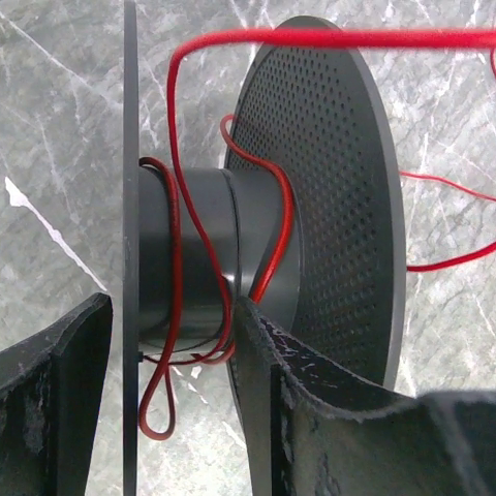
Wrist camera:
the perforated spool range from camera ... 16 cm
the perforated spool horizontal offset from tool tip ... 5 cm right
